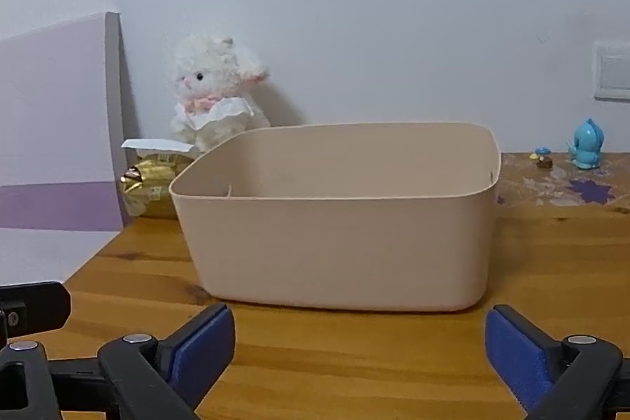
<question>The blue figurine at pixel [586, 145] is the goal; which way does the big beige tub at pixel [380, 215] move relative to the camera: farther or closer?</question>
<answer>farther</answer>
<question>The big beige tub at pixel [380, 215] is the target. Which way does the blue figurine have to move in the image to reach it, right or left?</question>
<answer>left</answer>
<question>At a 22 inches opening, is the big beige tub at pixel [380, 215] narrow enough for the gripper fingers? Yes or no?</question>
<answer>yes</answer>
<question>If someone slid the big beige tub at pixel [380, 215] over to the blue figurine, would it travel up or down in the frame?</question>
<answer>up</answer>
